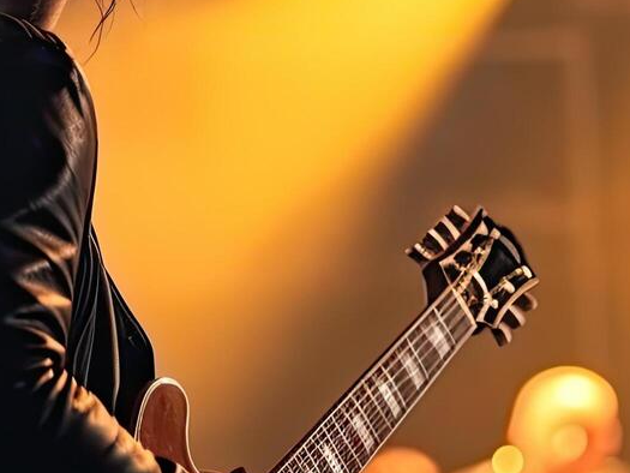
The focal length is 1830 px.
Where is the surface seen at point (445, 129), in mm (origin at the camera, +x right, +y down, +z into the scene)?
(448, -369, 6358)

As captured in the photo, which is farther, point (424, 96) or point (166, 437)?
point (424, 96)

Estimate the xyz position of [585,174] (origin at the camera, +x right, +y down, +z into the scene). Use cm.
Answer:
(94, -21, 645)

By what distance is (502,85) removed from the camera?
21.0ft

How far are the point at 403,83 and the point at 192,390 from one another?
1267 mm

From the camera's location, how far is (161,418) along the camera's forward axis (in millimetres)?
1908

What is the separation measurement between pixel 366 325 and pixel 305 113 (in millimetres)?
754

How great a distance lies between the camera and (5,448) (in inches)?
62.3

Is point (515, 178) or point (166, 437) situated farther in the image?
point (515, 178)

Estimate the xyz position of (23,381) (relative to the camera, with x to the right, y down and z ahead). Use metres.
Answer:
(-0.25, 0.13, 1.58)

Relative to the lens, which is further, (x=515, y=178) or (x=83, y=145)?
(x=515, y=178)

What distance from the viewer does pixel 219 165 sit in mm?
6176

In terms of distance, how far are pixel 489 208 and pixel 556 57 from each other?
0.58 metres

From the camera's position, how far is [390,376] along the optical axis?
8.01 feet

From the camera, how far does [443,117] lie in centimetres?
635

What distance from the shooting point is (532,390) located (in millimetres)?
6366

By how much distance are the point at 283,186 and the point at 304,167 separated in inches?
3.7

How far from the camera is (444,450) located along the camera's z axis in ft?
21.2

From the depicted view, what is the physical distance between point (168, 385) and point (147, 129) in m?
4.24

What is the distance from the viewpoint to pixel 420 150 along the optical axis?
20.7 ft

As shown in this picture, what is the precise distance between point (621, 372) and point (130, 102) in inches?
77.5
